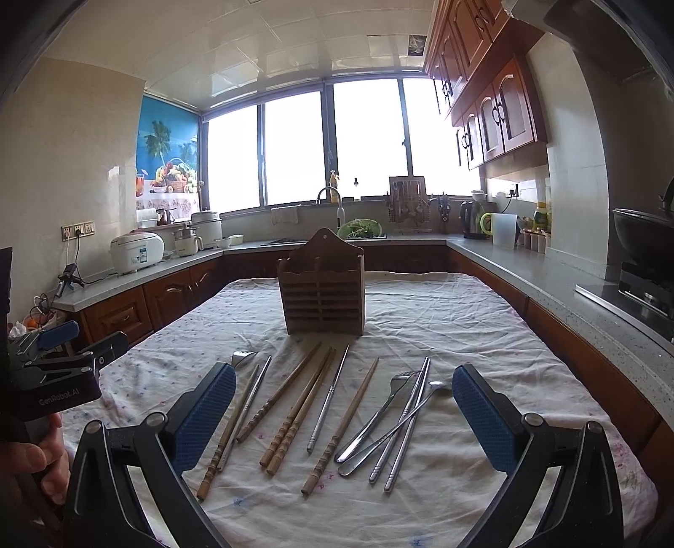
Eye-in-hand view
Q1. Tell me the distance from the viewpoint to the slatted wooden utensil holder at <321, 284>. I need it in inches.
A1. 17.5 in

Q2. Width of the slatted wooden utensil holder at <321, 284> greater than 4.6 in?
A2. yep

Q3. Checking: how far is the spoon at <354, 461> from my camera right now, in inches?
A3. 7.8 in

